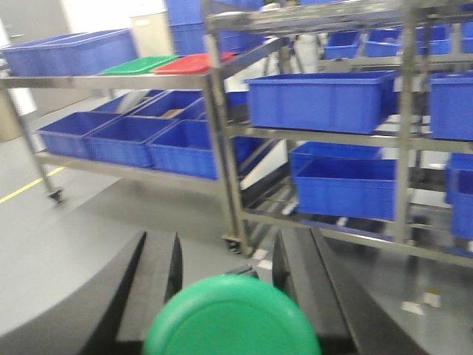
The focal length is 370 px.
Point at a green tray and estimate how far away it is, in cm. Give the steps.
Location: (126, 69)
Opposite edges: (103, 73), (177, 58)
Size in the image = sqrt((177 - 103)**2 + (73 - 58)**2) = 76 px
Actual size ~ 35.3 cm
Depth = focal length * actual size / size in the image = 370 * 35.3 / 76 = 171.9 cm
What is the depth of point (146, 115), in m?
2.358
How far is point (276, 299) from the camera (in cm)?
7.6
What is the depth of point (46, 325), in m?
0.070
